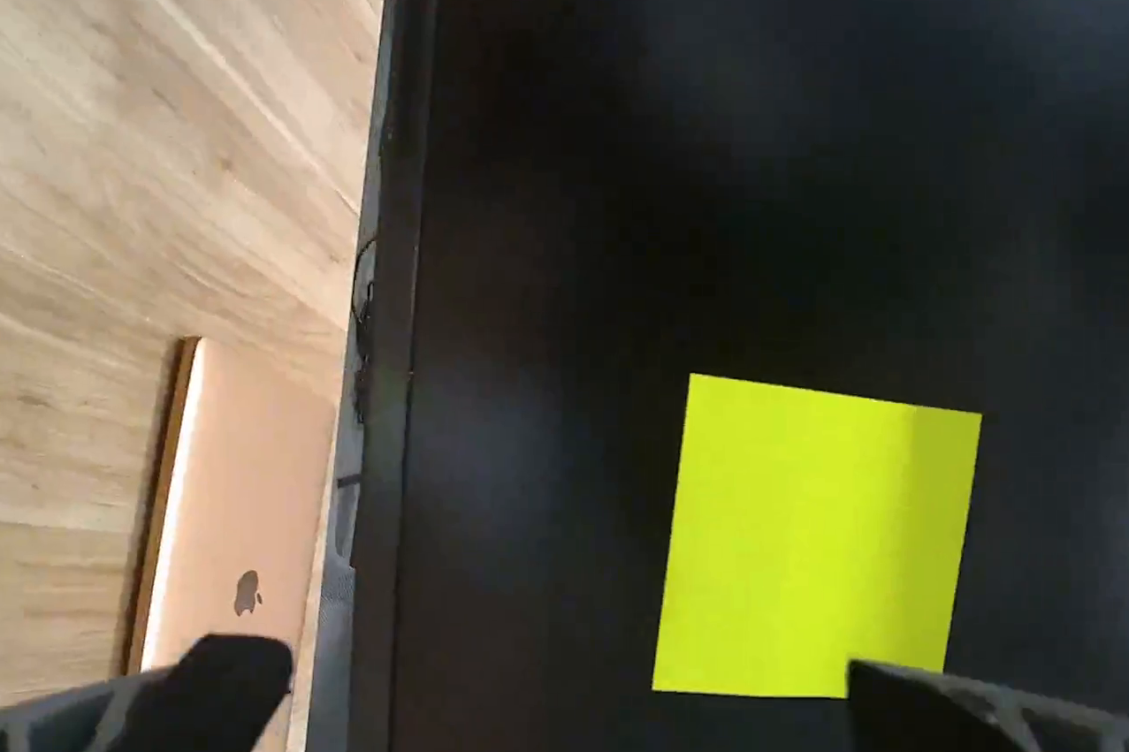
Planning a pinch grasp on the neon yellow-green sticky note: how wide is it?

About 0.074 m

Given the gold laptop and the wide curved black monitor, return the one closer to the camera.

The wide curved black monitor

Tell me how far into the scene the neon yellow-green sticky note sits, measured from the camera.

About 0.212 m

